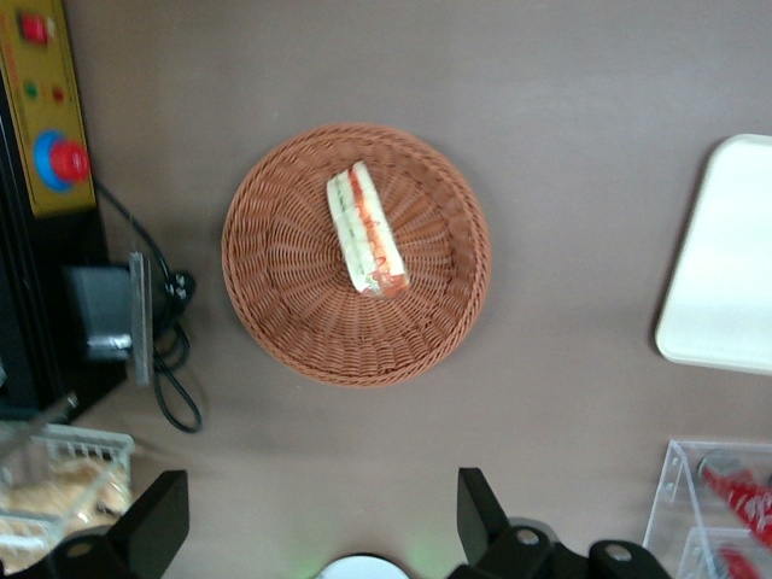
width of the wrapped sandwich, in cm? 5.1 centimetres
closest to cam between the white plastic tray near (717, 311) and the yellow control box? the yellow control box
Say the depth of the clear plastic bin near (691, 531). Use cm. 60.6 centimetres
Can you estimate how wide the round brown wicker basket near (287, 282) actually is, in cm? 29.1 centimetres
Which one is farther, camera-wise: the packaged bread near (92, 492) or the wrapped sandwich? the packaged bread
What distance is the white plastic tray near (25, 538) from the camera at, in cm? 54.8 centimetres
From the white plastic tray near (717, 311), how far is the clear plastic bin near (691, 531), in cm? 29.1 centimetres
